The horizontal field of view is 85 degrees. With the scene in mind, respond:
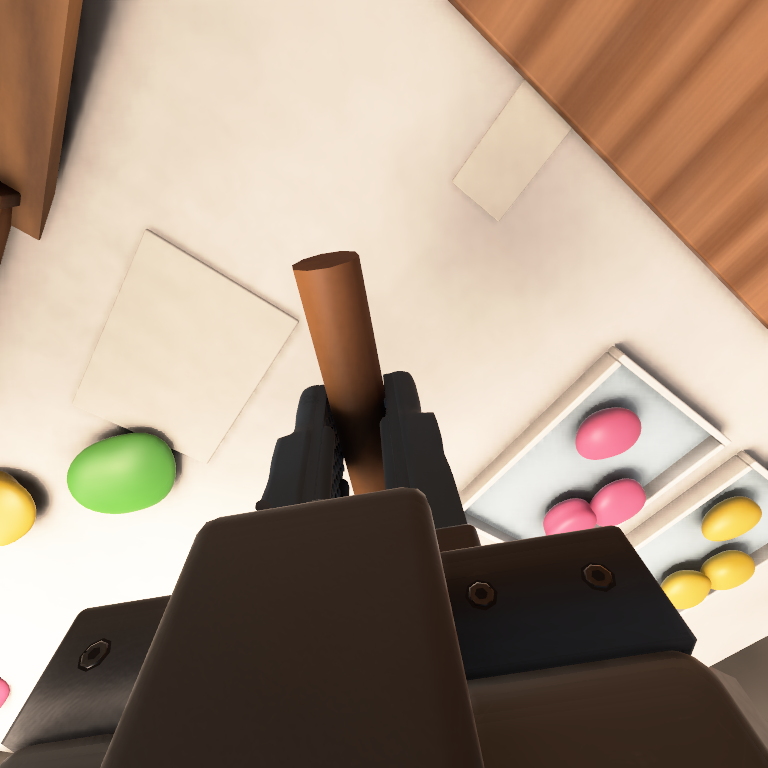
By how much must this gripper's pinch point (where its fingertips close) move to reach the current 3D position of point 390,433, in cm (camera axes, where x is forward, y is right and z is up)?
(-3.9, 1.0, -0.4)

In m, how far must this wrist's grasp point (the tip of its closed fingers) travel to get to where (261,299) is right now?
0.244

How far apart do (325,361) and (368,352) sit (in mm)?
14

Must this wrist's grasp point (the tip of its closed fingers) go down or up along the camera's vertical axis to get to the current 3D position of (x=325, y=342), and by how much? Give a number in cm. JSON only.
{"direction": "up", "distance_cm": 2.2}

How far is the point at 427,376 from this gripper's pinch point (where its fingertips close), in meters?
0.264

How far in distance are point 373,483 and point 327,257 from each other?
8.0 centimetres

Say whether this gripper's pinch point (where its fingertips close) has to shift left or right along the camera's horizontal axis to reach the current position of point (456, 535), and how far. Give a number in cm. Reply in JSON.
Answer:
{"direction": "right", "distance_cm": 2.3}

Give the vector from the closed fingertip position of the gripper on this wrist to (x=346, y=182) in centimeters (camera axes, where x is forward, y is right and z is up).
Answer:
(16.8, -2.1, 16.8)

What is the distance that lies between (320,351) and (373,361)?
0.017 metres

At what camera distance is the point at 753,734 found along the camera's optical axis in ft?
0.148

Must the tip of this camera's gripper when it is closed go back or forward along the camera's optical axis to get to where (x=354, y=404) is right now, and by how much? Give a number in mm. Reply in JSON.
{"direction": "back", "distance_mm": 25}

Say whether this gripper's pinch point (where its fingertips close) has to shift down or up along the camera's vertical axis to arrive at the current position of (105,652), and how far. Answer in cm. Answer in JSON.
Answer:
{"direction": "down", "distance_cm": 3.2}

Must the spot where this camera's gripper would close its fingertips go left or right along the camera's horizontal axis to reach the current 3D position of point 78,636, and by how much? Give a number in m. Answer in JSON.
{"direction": "left", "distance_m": 0.042}

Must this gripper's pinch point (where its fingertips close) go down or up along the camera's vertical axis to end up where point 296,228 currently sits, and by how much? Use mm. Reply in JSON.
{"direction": "up", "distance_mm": 137}

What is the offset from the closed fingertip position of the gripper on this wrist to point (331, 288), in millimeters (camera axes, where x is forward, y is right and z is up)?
(-44, -6, 36)

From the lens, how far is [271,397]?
1.372 feet

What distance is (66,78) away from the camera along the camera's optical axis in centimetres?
26.4

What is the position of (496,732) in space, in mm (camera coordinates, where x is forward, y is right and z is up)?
(48, 13, -40)

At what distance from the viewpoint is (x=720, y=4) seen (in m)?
0.276

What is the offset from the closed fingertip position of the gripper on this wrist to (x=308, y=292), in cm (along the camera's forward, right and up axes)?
(-4.2, -1.3, 3.5)
